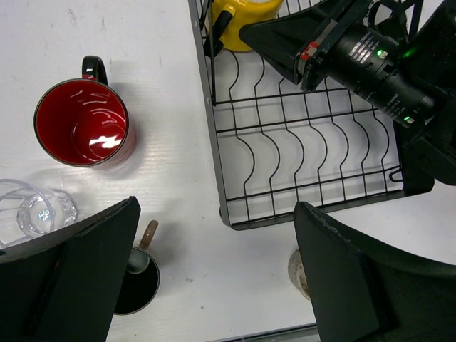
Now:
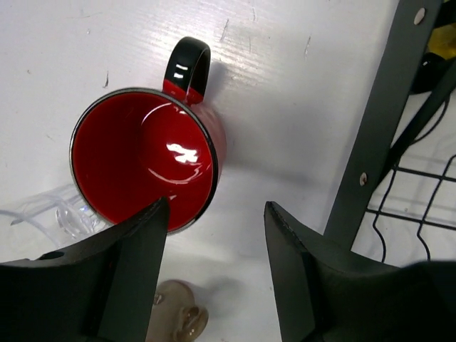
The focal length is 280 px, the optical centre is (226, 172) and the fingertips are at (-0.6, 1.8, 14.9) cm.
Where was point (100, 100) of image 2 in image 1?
[50, 89]
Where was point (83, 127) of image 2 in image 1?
[43, 107]
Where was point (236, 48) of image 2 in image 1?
[122, 73]
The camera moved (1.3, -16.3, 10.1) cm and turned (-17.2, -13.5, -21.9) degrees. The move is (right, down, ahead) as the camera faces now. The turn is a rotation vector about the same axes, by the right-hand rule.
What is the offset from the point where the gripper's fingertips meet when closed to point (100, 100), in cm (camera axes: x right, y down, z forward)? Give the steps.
Same point in image 1: (50, 89)
Lens distortion: small
With the camera's turn undone = (50, 89) rotated by (17.2, 13.5, 21.9) degrees = (170, -53)
Shift in y = -53 − 100 = -153 px
Pixels from centre = -53 − 172 = -225 px
Depth = (focal length × move down − pixels from centre × move ahead) / shift = (280 × (-16.3) − (-225) × 10.1) / (-153) = (-4564 − (-2272.5)) / (-153) = -2291.5 / (-153) = 15.0 cm
Right of the camera ≈ -6.9 cm
Down from the camera ≈ -3.9 cm
From the fingertips = (right, down, depth) − fingertips = (-6.9, -3.9, 15.0) − (-0.6, 1.8, 14.9) = (-6.3, -5.7, 0.1) cm
Between the fingers? no
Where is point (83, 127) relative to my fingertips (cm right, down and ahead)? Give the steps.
Same point in image 1: (43, 107)
Lens distortion: small
With the camera's turn undone = (43, 107) rotated by (17.2, 13.5, 21.9) degrees = (158, -34)
Shift in y = -34 − 127 = -161 px
Pixels from centre = -34 − 172 = -206 px
Depth = (focal length × move down − pixels from centre × move ahead) / shift = (280 × (-16.3) − (-206) × 10.1) / (-161) = (-4564 − (-2080.6)) / (-161) = -2483.4 / (-161) = 15.4 cm
Right of the camera = (x − centre x) × depth / focal length = (83 − 226) × 15.4 / 280 = -7.9 cm
Down from the camera = (y − centre y) × depth / focal length = (127 − 172) × 15.4 / 280 = -2.5 cm
From the fingertips = (right, down, depth) − fingertips = (-7.9, -2.5, 15.4) − (-0.6, 1.8, 14.9) = (-7.3, -4.3, 0.5) cm
Between the fingers? no
